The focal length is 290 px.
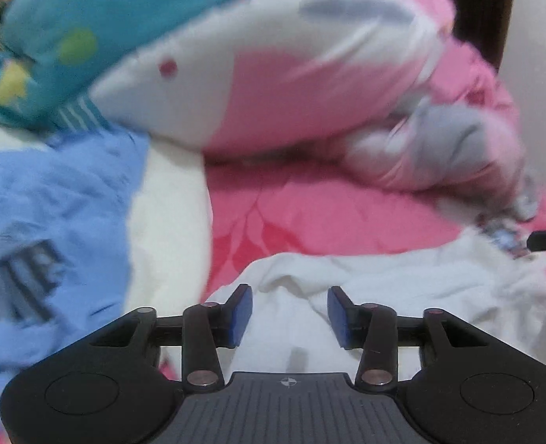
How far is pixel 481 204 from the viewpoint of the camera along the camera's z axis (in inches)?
16.40

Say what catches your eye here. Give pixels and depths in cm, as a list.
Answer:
- white garment [387, 279]: 26.4 cm
- pink bed [328, 208]: 36.1 cm

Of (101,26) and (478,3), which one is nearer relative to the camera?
(101,26)

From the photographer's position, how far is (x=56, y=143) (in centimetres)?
24.7

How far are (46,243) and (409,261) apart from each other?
1.098 feet

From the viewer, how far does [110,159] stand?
25.5 cm

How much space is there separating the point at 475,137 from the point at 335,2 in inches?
9.92

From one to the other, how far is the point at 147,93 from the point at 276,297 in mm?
251

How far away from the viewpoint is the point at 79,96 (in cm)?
28.7

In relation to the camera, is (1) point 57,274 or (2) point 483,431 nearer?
(2) point 483,431

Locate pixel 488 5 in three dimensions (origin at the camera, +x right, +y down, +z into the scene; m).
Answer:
(1.525, -1.579, 1.239)

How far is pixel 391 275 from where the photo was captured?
0.880ft

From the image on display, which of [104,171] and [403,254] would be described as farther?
[403,254]

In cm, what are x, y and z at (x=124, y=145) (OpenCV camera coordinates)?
(-16.2, -8.2, 28.2)

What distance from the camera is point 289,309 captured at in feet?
0.707

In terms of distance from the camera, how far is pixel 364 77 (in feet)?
1.065

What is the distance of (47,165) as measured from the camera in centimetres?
20.5

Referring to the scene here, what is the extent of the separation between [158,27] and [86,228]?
0.245m
